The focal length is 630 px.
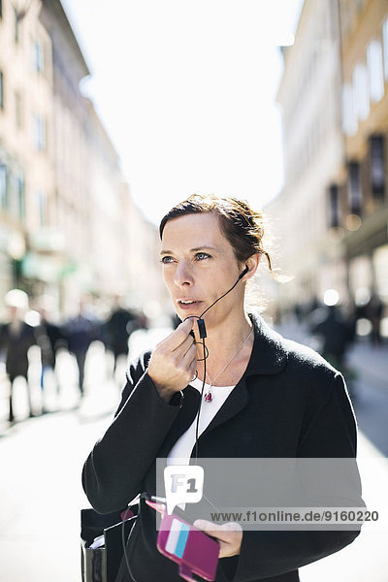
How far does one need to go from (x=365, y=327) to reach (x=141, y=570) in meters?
27.0

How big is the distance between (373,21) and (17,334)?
19.5 meters

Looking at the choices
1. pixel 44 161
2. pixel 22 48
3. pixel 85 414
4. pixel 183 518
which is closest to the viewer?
pixel 183 518

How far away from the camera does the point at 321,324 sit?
36.2ft

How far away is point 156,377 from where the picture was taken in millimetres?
1741

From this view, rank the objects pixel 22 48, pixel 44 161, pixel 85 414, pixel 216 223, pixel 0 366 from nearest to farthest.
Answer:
pixel 216 223 → pixel 85 414 → pixel 0 366 → pixel 22 48 → pixel 44 161

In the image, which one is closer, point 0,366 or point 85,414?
point 85,414

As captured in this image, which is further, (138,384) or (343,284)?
(343,284)

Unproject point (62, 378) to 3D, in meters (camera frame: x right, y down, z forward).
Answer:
(-3.37, 2.25, 16.23)

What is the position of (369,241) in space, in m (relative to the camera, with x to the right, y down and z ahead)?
(7.28, -2.08, 26.31)

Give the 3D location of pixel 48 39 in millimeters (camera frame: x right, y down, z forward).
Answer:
(-7480, -12984, 32656)

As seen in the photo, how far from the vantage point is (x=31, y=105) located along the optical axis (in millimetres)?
29516

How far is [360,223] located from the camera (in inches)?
1104

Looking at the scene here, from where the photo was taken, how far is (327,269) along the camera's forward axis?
129ft

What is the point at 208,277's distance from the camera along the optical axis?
1.93 m

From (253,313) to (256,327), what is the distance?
11cm

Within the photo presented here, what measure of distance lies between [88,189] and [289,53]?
19026 millimetres

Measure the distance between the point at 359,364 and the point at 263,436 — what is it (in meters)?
14.7

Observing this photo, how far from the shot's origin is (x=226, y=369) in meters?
2.00

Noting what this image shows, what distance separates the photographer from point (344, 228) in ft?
106

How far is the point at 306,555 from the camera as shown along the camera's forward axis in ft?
5.54

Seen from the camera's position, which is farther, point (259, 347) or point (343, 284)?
point (343, 284)

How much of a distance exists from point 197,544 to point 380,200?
23.7m
